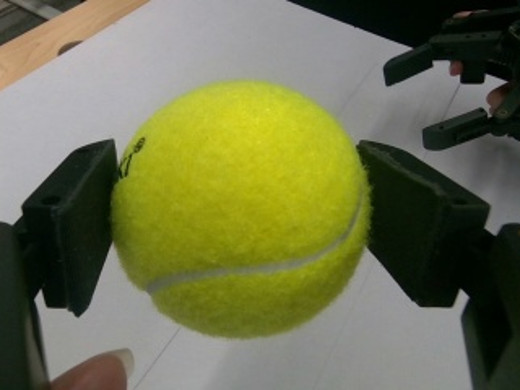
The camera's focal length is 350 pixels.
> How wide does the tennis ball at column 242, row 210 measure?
2.7 in.
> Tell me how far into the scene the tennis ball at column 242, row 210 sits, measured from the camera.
3.1 in.
